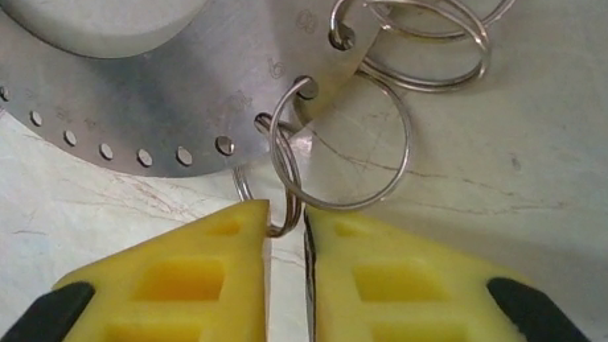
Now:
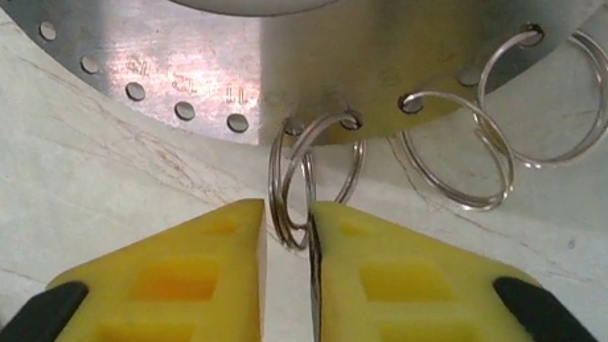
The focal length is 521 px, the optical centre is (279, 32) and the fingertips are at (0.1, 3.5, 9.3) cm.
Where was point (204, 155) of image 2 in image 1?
[165, 177]
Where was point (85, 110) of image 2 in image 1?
[77, 165]
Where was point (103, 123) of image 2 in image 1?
[92, 173]
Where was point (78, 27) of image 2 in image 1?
[51, 107]
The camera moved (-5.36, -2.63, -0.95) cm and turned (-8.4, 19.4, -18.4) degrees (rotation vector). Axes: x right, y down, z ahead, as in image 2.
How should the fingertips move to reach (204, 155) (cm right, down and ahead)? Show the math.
Same point in image 1: (165, 177)
Lens distortion: small
Without the rotation = (165, 177) rotated by (8.4, -19.4, 18.4) degrees = (-70, 35)
Parallax in x = -70 - 204 = -274 px
Pixels from centre = -70 - 279 = -349 px
Depth = (focal length * move right - pixels from centre * move ahead) / parallax = (521 * (-5.36) - (-349) * (-0.95)) / (-274) = (-2792.56 - 331.55) / (-274) = -3124.11 / (-274) = 11.4 cm
Right of the camera = (x - centre x) * depth / focal length = (204 - 279) * 11.4 / 521 = -1.6 cm
Down from the camera = (y - centre y) * depth / focal length = (155 - 32) * 11.4 / 521 = 2.7 cm
Offset = (right, down, depth) - fingertips = (-1.6, 2.7, 11.4) - (0.1, 3.5, 9.3) = (-1.7, -0.8, 2.1) cm
Is that point where the fingertips would close? no
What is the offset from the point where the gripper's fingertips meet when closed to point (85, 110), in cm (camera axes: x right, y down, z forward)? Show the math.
Same point in image 1: (77, 165)
Lens distortion: small
Without the rotation = (77, 165) rotated by (8.4, -19.4, 18.4) degrees = (-187, -9)
Parallax in x = -187 - 85 = -272 px
Pixels from centre = -187 - 279 = -466 px
Depth = (focal length * move right - pixels from centre * move ahead) / parallax = (521 * (-5.36) - (-466) * (-0.95)) / (-272) = (-2792.56 - 442.7) / (-272) = -3235.26 / (-272) = 11.9 cm
Right of the camera = (x - centre x) * depth / focal length = (85 - 279) * 11.9 / 521 = -4.4 cm
Down from the camera = (y - centre y) * depth / focal length = (110 - 32) * 11.9 / 521 = 1.8 cm
Offset = (right, down, depth) - fingertips = (-4.4, 1.8, 11.9) - (0.1, 3.5, 9.3) = (-4.5, -1.7, 2.6) cm
Is that point where the fingertips would close? no
